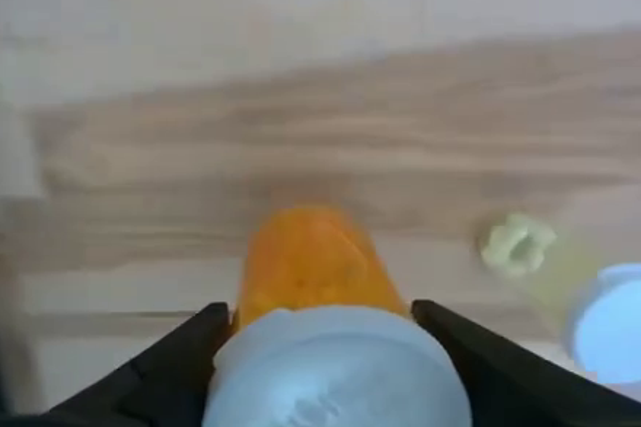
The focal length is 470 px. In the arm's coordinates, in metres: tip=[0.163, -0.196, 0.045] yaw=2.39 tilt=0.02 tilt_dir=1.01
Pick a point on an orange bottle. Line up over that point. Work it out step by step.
Orange bottle: pixel (318, 333)
Spot straight below the gripper: (319, 324)
Error right in the picture: about -0.004 m
Error up in the picture: about 0.020 m
Picture right, in the arm's axes = (cos(yaw), sin(yaw)) = (cos(2.39), sin(2.39)) = (-0.731, 0.683)
Picture up, in the arm's axes = (-sin(yaw), cos(yaw)) = (-0.683, -0.731)
Move = error right * picture right + error up * picture up = -0.004 * (-0.731, 0.683) + 0.020 * (-0.683, -0.731) = (-0.011, -0.017) m
Target = tip + move = (0.163, -0.196) + (-0.011, -0.017) = (0.152, -0.213) m
Length of the move = sqrt((-0.011)^2 + (-0.017)^2) = 0.02025 m
Lined up before moving (within 0.02 m)? 0.02025 >= 0.02, so no
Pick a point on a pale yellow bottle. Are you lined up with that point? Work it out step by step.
Pale yellow bottle: pixel (600, 303)
Spot straight below the gripper: (319, 324)
Error right in the picture: about 0.060 m
Error up in the picture: about 0.007 m
Picture right, in the arm's axes = (cos(yaw), sin(yaw)) = (cos(2.39), sin(2.39)) = (-0.731, 0.683)
Picture up, in the arm's axes = (-sin(yaw), cos(yaw)) = (-0.683, -0.731)
Move = error right * picture right + error up * picture up = 0.060 * (-0.731, 0.683) + 0.007 * (-0.683, -0.731) = (-0.049, 0.036) m
Target = tip + move = (0.163, -0.196) + (-0.049, 0.036) = (0.114, -0.160) m
Length of the move = sqrt((-0.049)^2 + 0.036^2) = 0.061 m
Lined up (within 0.02 m)? 0.061 >= 0.02, so no
